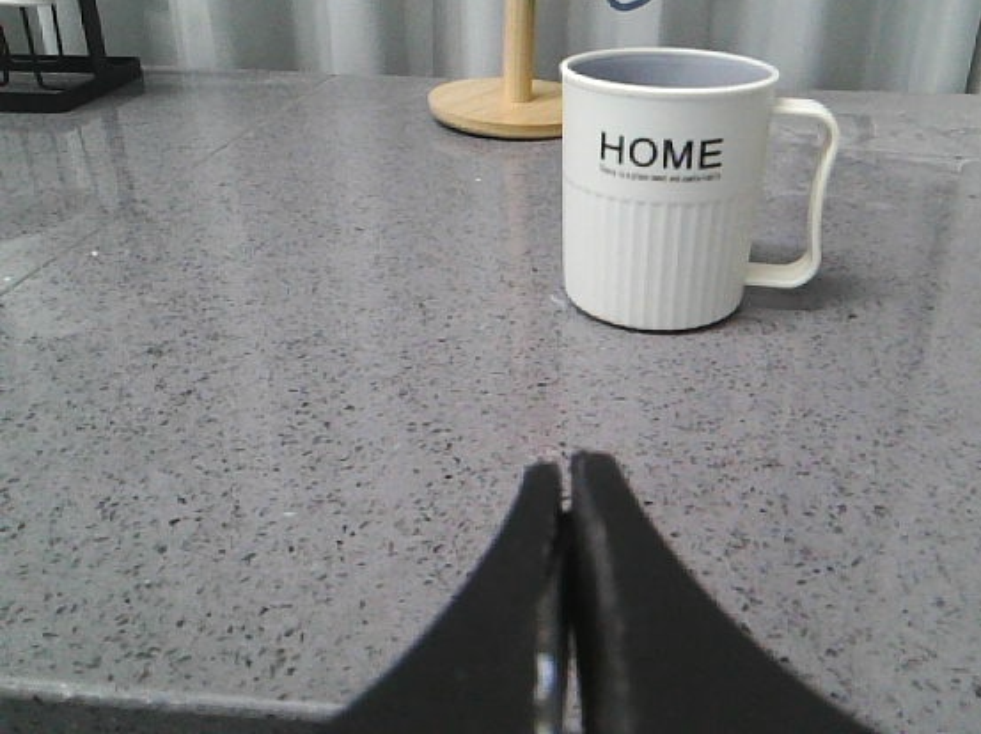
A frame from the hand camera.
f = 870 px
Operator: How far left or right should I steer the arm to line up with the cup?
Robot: 1.4 in to the right
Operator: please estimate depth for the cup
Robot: 12.0 in
